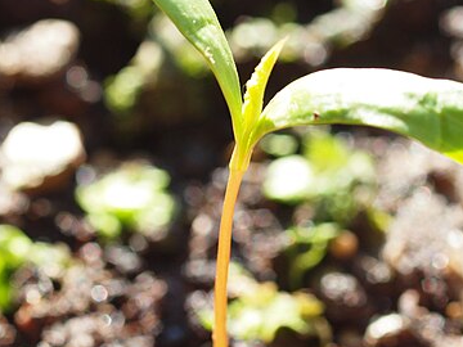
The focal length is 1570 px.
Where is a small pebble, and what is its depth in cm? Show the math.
Location: (41, 156)
Edge pixels: (3, 171), (81, 139)
Size in the image = √((81 − 3)² + (171 − 139)²) = 84 px
Actual size ≈ 1.1 cm
Depth = focal length × actual size ÷ size in the image = 1570 × 1.1 ÷ 84 = 20.6 cm
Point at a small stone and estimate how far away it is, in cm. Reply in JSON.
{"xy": [37, 52], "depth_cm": 21.0}
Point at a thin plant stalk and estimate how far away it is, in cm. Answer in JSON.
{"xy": [221, 318], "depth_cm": 15.4}
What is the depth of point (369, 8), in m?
0.217
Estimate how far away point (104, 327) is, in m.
0.181
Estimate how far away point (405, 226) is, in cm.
19.6
